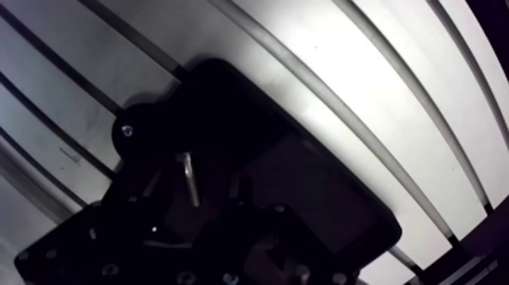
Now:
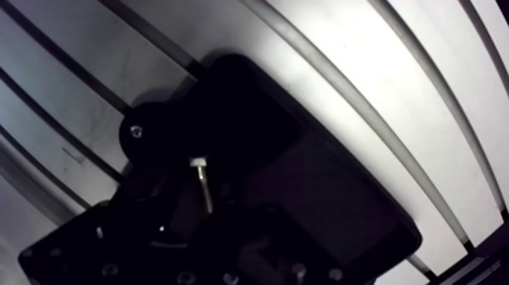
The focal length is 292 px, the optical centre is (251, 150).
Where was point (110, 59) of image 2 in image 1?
[103, 65]
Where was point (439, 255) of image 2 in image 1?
[424, 249]
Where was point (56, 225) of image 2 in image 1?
[55, 224]
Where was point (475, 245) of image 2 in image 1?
[459, 238]
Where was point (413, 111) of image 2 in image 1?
[386, 108]
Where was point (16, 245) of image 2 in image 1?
[15, 244]
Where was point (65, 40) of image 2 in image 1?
[62, 48]
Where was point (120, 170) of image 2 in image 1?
[113, 168]
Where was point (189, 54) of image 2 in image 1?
[175, 60]
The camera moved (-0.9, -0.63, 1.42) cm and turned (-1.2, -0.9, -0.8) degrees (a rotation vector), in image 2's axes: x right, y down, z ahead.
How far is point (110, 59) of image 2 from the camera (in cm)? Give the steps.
Same point in image 1: (103, 65)
Lens distortion: too large to triangulate
Depth by eye ~ 15.6 cm
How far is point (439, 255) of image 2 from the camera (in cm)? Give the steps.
Same point in image 1: (424, 249)
Lens distortion: too large to triangulate
Depth by eye ~ 22.1 cm
